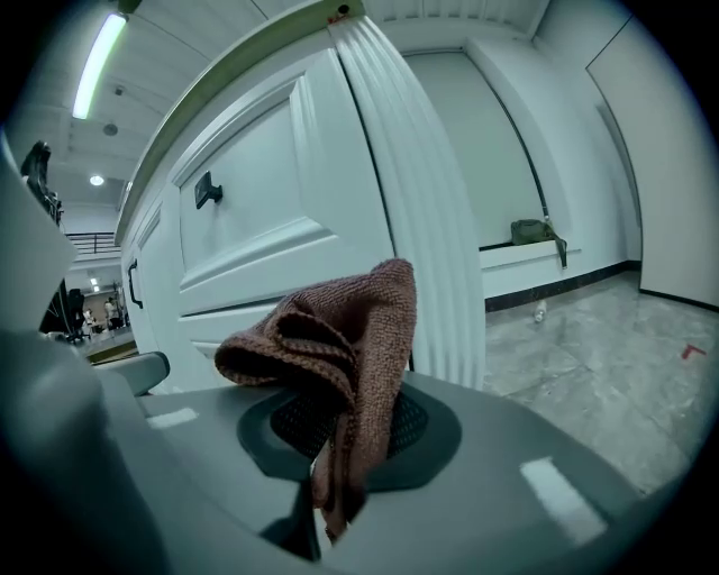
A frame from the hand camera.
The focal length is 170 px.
Compare the depth of the point at (x=217, y=258) and the fluted corner post @ (x=418, y=192). Which is farther?
[a] the fluted corner post @ (x=418, y=192)
[b] the point at (x=217, y=258)
Answer: b
Of the point at (x=257, y=199) and the point at (x=509, y=209), which sits deeper in the scene?
[a] the point at (x=257, y=199)
[b] the point at (x=509, y=209)
Answer: b
Give me the depth of the point at (x=211, y=318).
[a] 14.3 cm
[b] 7.0 cm
Answer: a
Range to the point at (x=367, y=230)?
[a] 11.1 cm
[b] 2.4 cm
[c] 5.2 cm
Answer: a
From the camera's point of view, is the point at (x=361, y=186) or the point at (x=260, y=202) farther away?
[a] the point at (x=361, y=186)
[b] the point at (x=260, y=202)
Answer: b
How much is the distance from the point at (x=361, y=186) to the fluted corner post @ (x=418, y=192)?
[a] 4.8 cm
[b] 3.4 cm
[c] 1.7 cm
[d] 2.4 cm
Answer: b
What's the distance between the point at (x=217, y=258) and the point at (x=367, y=230)?
[a] 1.7 cm
[b] 14.8 cm
[c] 3.5 cm
[d] 7.2 cm
Answer: b
